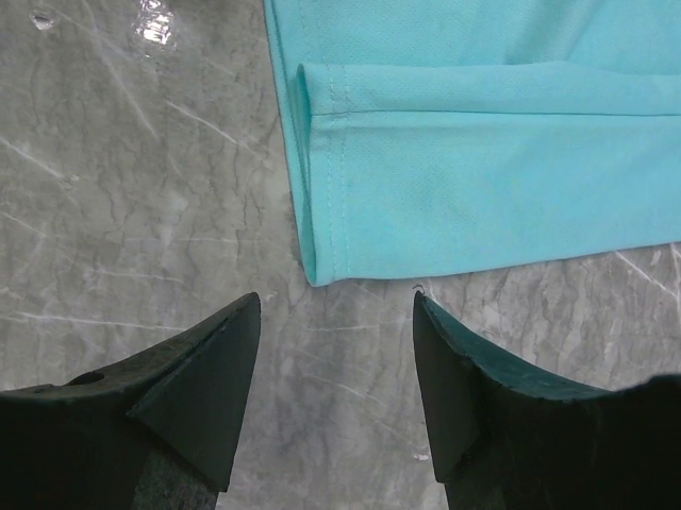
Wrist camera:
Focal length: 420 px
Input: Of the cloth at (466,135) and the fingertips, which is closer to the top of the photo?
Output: The cloth at (466,135) is closer to the top edge than the fingertips.
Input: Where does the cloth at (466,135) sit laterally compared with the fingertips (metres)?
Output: Around 0.06 metres to the right.
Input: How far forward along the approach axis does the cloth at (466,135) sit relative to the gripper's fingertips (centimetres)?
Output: 9 centimetres ahead.
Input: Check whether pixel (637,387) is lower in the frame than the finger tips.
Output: Yes.
